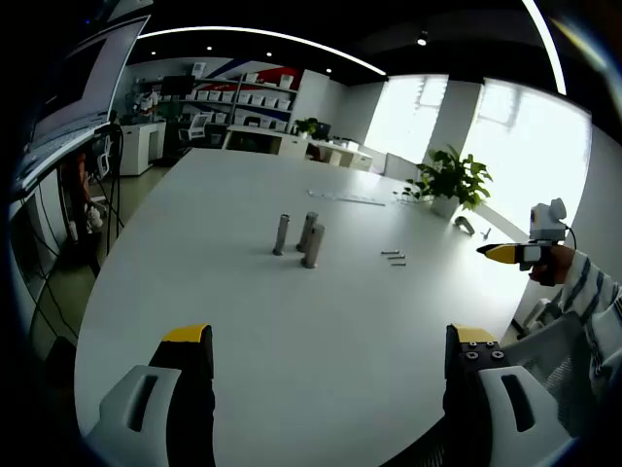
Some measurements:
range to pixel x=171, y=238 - 11 inches
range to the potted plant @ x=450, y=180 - 32 inches
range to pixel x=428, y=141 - 110 inches
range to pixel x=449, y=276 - 16 inches
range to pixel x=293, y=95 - 169 inches
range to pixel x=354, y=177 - 41 inches
